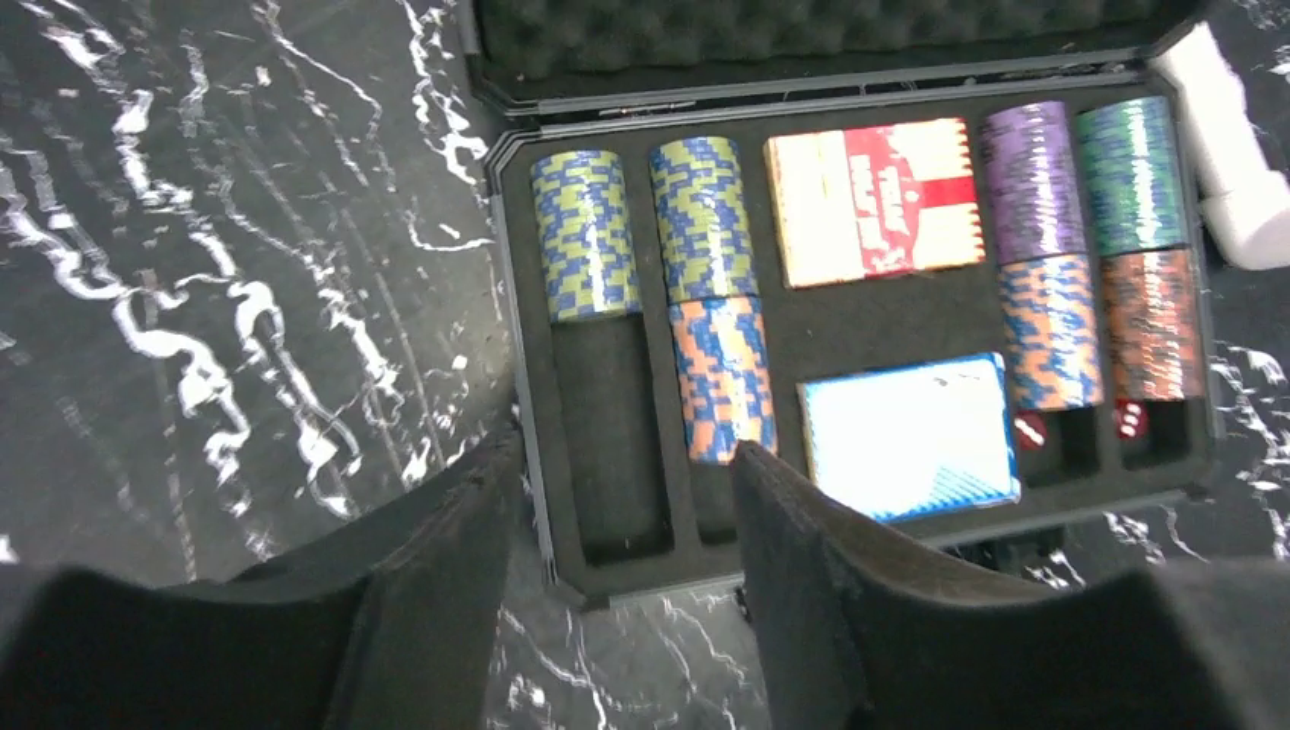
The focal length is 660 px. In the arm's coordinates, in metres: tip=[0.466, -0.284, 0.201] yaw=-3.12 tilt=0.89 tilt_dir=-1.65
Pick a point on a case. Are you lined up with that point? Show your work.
Case: at (610, 75)
Where the gripper would land if lowered vertically: (582, 411)
Error right in the picture: about 0.009 m
Error up in the picture: about 0.144 m
Picture right, in the arm's axes = (cos(yaw), sin(yaw)) = (cos(-3.12), sin(-3.12)) = (-1.000, -0.022)
Picture up, in the arm's axes = (-sin(yaw), cos(yaw)) = (0.022, -1.000)
Move = error right * picture right + error up * picture up = 0.009 * (-1.000, -0.022) + 0.144 * (0.022, -1.000) = (-0.006, -0.144) m
New position = tip + move = (0.466, -0.284) + (-0.006, -0.144) = (0.460, -0.428) m
Distance to move = sqrt((-0.006)^2 + (-0.144)^2) = 0.144 m
Lined up (within 0.02 m)? 0.144 >= 0.02, so no
